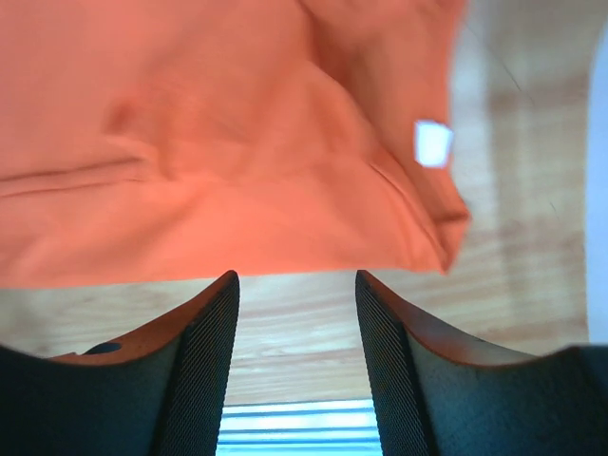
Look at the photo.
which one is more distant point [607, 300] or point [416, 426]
point [607, 300]

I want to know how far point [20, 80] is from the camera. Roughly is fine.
~28 centimetres

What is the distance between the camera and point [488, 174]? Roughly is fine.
~24 centimetres

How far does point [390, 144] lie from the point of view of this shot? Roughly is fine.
~25 centimetres

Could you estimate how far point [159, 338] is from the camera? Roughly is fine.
~8 centimetres

